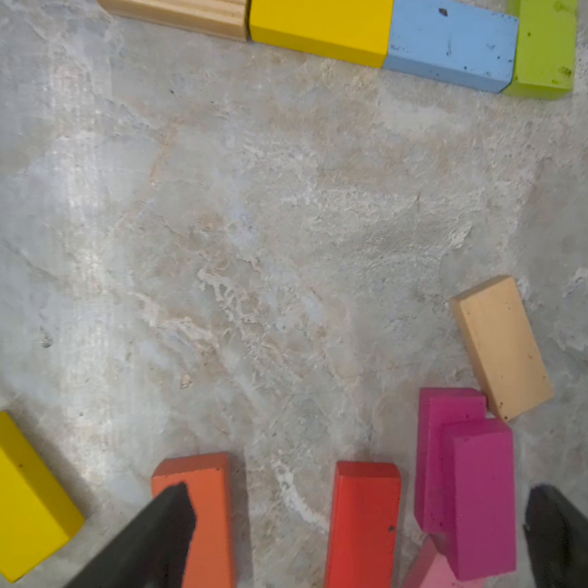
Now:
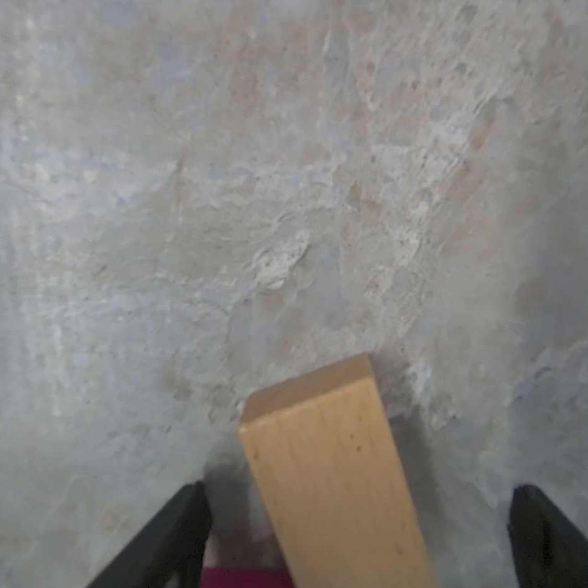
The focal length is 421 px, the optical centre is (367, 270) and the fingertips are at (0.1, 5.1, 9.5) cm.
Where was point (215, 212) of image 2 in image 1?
[433, 216]
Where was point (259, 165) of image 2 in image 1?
[450, 194]
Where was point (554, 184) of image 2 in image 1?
[573, 192]
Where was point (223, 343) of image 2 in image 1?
[437, 274]
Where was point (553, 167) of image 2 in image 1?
[571, 184]
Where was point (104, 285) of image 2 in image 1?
[389, 251]
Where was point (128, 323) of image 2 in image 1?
[398, 267]
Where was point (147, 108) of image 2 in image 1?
[405, 174]
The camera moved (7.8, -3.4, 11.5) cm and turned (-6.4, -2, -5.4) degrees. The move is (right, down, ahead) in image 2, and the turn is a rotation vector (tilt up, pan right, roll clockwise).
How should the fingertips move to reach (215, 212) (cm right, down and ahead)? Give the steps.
In image 1: (433, 216)
Lens distortion: small
With the camera's turn undone = (433, 216) rotated by (6.4, 2, 5.4) degrees = (457, 174)
Parallax in x = 457 - 215 = 242 px
Pixels from centre = 457 - 367 = 90 px
Depth = (focal length · move right - pixels from centre · move ahead) / parallax = (421 · 7.8 - 90 · 11.5) / 242 = (3283.8 - 1035) / 242 = 2248.8 / 242 = 9.3 cm
Right of the camera = (x - centre x) · depth / focal length = (215 - 367) · 9.3 / 421 = -3.4 cm
Down from the camera = (y - centre y) · depth / focal length = (212 - 270) · 9.3 / 421 = -1.3 cm
From the fingertips = (right, down, depth) - fingertips = (-3.4, -1.3, 9.3) - (0.1, 5.1, 9.5) = (-3.5, -6.4, -0.2) cm
Between the fingers? no
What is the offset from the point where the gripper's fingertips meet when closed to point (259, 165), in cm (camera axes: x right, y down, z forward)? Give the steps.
In image 1: (450, 194)
Lens distortion: small
With the camera's turn undone = (450, 194) rotated by (6.4, 2, 5.4) degrees = (477, 153)
Parallax in x = 477 - 259 = 218 px
Pixels from centre = 477 - 367 = 110 px
Depth = (focal length · move right - pixels from centre · move ahead) / parallax = (421 · 7.8 - 110 · 11.5) / 218 = (3283.8 - 1265) / 218 = 2018.8 / 218 = 9.3 cm
Right of the camera = (x - centre x) · depth / focal length = (259 - 367) · 9.3 / 421 = -2.4 cm
Down from the camera = (y - centre y) · depth / focal length = (165 - 270) · 9.3 / 421 = -2.3 cm
From the fingertips = (right, down, depth) - fingertips = (-2.4, -2.3, 9.3) - (0.1, 5.1, 9.5) = (-2.5, -7.4, -0.2) cm
Between the fingers? no
